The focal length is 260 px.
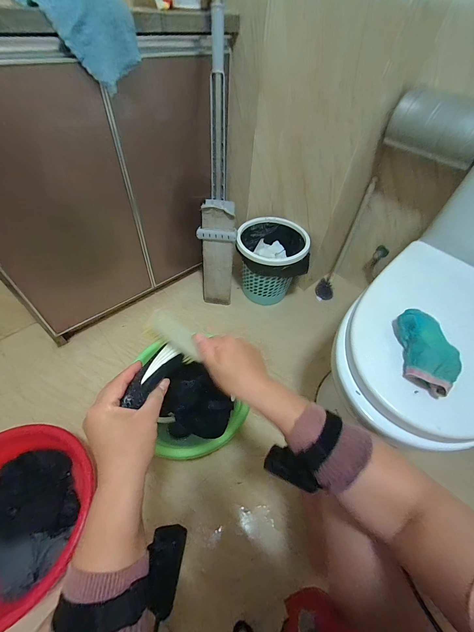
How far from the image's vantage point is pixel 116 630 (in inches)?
8.48

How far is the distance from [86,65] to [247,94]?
0.428 metres

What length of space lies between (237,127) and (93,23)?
0.439 m

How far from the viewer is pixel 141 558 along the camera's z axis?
0.253 meters

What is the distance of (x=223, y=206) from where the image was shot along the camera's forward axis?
865mm

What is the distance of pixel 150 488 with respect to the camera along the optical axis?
702 mm

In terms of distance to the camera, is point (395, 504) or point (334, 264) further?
point (334, 264)

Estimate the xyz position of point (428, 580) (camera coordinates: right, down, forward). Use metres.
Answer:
(0.180, 0.248, 0.245)

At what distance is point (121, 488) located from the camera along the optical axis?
257mm

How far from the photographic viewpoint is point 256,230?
1022 mm

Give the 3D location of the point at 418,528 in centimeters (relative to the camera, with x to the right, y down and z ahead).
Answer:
(18.0, 21.1, 25.9)

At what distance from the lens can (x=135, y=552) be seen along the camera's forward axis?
0.812ft

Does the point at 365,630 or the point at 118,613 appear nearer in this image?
the point at 118,613

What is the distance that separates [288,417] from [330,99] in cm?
84.6

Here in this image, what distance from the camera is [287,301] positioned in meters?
1.149

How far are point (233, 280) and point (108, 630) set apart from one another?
1.029 metres

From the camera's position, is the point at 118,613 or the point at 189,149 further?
the point at 189,149

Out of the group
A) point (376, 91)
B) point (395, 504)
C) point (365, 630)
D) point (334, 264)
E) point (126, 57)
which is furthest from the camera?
point (334, 264)

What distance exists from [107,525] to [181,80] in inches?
41.32

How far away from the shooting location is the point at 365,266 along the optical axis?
110.3cm

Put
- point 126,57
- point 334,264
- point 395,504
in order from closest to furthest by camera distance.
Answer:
point 395,504
point 126,57
point 334,264

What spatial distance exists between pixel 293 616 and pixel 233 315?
84.3 centimetres

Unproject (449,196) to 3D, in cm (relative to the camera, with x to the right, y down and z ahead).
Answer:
(59.7, -33.6, 73.2)
